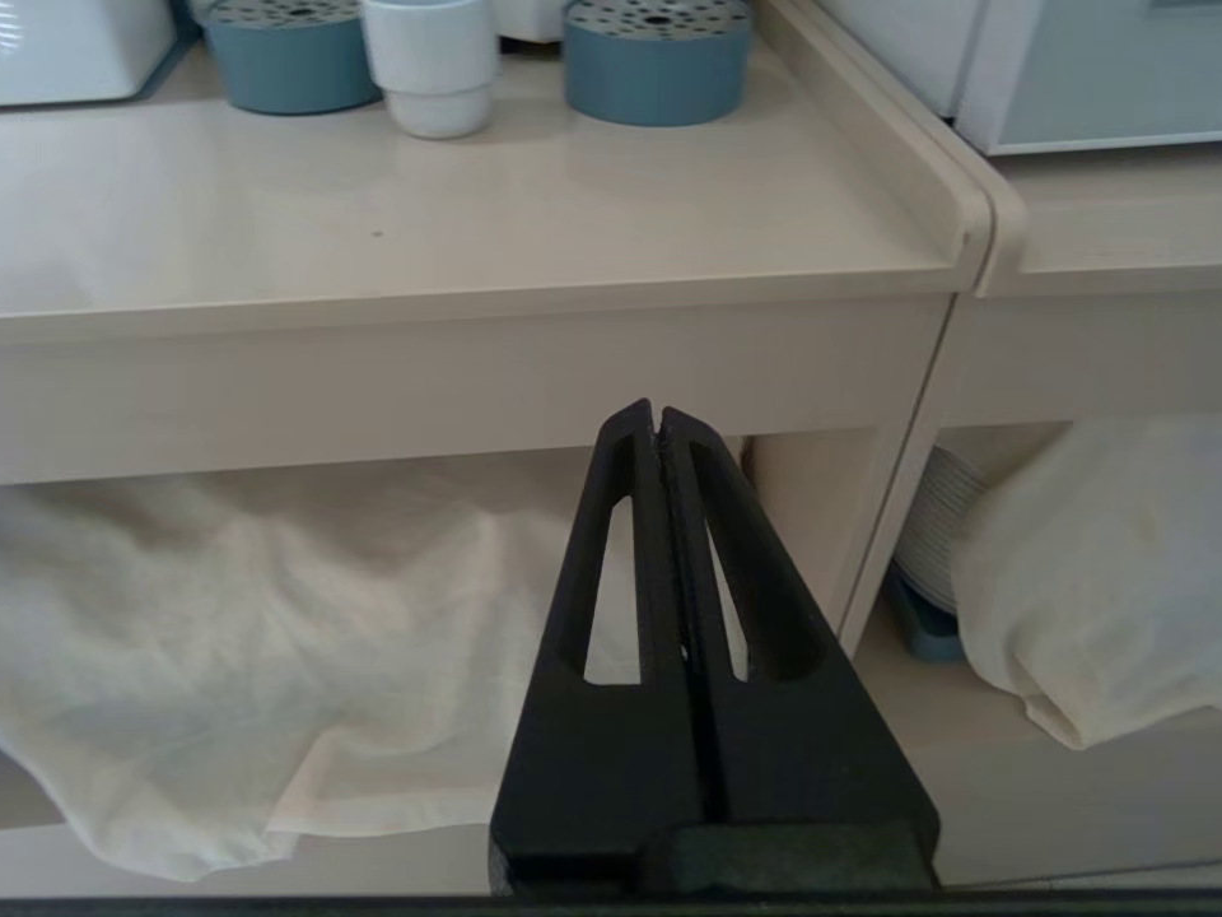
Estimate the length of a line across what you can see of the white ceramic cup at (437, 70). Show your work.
Actual size ≈ 7.3 cm
Endpoints: (369, 70), (499, 70)
Size in the image = 499 - 369 = 130 px
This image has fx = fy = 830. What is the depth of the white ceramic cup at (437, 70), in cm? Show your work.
Distance from the camera = focal length × actual size / size in the image = 830 × 7.3 / 130 = 46.6 cm
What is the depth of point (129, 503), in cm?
68.0
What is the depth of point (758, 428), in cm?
44.9
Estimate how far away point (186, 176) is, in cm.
45.5
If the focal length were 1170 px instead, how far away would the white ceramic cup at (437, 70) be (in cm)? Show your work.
Distance from the camera = focal length × actual size / size in the image = 1170 × 7.3 / 130 = 65.7 cm
